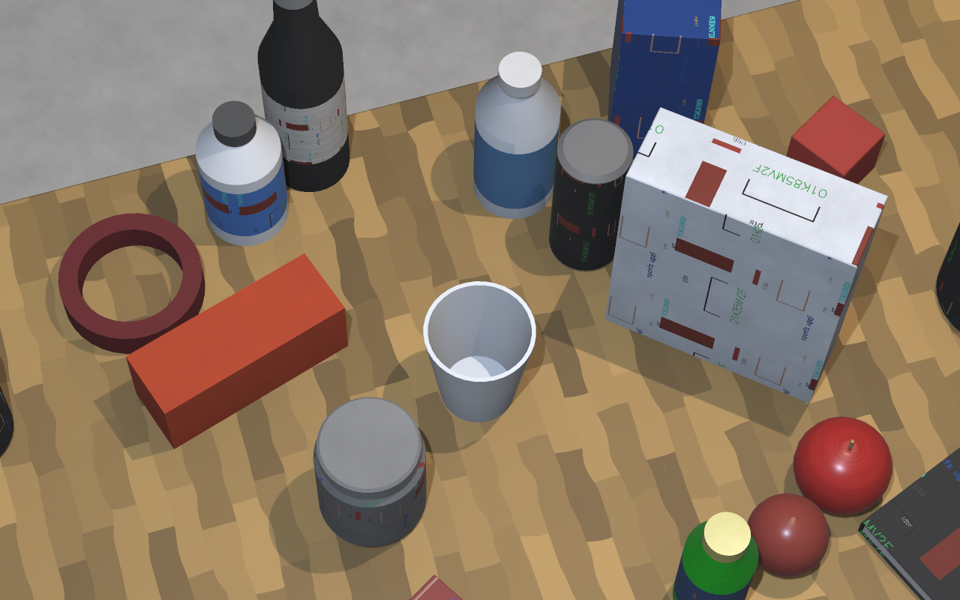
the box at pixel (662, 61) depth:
5.1 ft
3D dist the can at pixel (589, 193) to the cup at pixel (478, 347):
0.5 ft
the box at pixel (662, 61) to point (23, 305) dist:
1.6 ft
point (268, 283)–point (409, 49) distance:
4.2 ft
